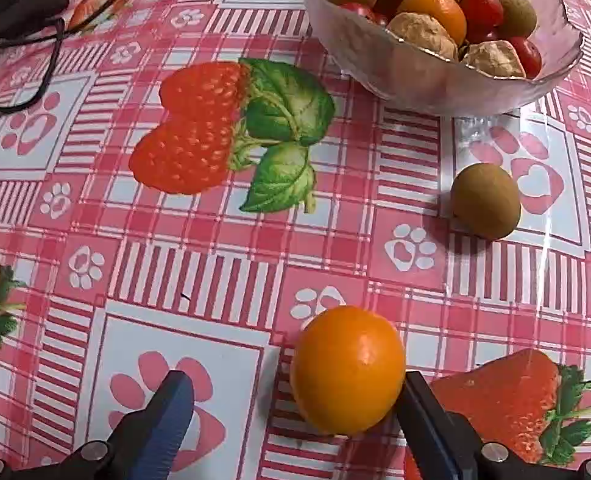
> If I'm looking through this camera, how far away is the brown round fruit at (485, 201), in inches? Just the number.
5.1
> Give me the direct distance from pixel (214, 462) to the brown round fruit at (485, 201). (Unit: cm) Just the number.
14.1
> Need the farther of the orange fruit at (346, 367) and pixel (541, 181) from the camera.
pixel (541, 181)
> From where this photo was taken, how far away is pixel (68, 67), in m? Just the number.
0.197
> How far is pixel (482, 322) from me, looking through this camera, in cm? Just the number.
13.1
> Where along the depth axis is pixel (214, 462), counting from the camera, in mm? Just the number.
120
